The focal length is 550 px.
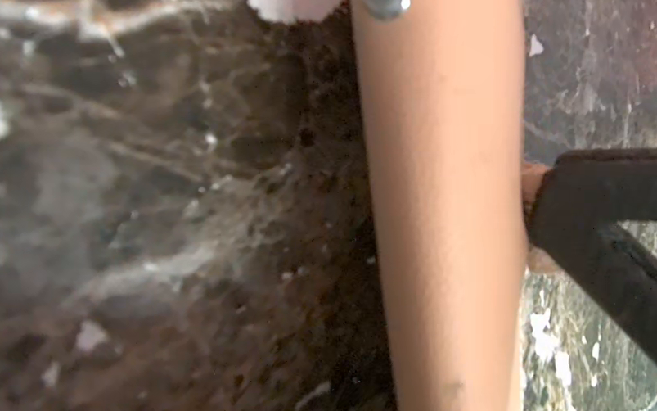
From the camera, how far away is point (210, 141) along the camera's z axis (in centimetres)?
8.8

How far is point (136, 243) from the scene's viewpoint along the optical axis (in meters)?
0.083

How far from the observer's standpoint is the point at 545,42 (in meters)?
0.155

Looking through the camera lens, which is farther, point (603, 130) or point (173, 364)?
point (603, 130)

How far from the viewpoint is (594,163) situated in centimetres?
9.3

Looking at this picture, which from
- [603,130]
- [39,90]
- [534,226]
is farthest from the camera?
[603,130]

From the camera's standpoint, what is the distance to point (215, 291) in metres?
0.091

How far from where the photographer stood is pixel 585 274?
9.6cm

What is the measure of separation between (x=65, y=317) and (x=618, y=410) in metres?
0.214

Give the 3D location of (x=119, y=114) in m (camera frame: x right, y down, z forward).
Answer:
(-0.026, -0.011, 0.080)

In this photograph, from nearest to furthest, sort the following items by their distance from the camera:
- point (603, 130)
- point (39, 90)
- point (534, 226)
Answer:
point (39, 90), point (534, 226), point (603, 130)

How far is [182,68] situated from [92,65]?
0.038 ft

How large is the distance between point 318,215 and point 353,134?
1.6 cm

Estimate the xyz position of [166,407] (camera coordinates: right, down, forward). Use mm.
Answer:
(-22, 27, 88)

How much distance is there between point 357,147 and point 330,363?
0.126ft

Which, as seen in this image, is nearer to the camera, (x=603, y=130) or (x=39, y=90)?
(x=39, y=90)

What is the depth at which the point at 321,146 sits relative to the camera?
4.01 inches

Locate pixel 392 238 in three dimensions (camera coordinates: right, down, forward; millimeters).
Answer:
(9, 4, 74)

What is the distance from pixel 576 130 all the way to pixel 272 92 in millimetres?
120

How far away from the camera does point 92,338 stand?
8.0 centimetres

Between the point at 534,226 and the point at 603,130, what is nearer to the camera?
the point at 534,226

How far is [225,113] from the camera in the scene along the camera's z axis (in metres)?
0.090
